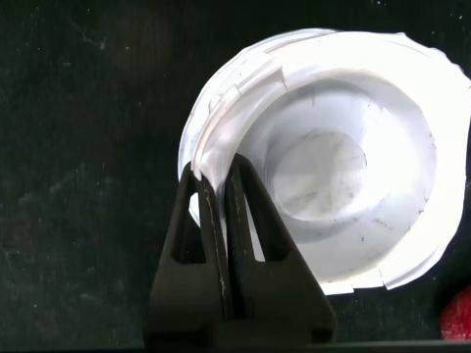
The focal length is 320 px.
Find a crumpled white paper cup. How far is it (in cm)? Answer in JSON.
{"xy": [342, 168], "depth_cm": 12.6}
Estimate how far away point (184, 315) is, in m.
0.07
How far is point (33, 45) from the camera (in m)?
0.11
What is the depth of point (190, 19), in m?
0.11
